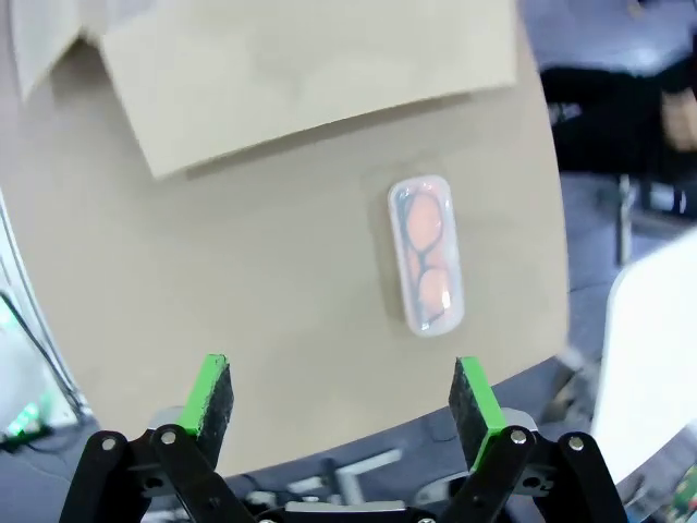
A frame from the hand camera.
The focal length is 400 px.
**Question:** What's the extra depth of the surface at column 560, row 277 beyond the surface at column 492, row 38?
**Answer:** 5.1 inches

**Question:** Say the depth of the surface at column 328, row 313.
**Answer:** 15.0 inches

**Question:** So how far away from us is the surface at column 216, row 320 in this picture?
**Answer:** 14.3 inches

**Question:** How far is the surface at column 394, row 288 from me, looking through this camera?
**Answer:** 14.8 inches

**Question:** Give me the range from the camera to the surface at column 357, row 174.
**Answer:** 13.8 inches

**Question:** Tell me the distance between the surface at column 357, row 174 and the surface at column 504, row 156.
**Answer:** 5.7 inches

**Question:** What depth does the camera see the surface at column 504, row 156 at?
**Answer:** 13.8 inches

